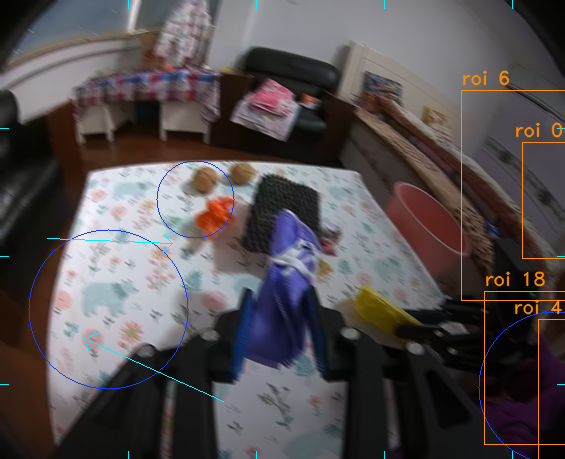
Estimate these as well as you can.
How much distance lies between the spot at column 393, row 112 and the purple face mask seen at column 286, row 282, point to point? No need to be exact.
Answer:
1.67 metres
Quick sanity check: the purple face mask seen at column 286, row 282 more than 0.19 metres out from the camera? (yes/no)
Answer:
No
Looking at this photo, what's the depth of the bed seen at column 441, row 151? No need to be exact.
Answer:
0.84 metres
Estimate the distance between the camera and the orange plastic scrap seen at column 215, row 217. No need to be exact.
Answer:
0.22 metres
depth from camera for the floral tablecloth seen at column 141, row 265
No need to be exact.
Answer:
0.19 metres
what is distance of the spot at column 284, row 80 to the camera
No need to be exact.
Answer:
1.42 metres
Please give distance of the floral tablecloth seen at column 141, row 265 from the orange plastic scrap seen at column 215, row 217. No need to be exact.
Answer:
0.10 metres
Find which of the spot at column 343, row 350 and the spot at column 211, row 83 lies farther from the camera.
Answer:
The spot at column 211, row 83
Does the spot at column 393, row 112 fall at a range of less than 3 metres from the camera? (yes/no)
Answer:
Yes
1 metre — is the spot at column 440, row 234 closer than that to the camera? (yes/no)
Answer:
Yes
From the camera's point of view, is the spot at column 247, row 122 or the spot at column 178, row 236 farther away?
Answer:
The spot at column 247, row 122
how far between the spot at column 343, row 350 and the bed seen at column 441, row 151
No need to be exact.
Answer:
1.23 metres
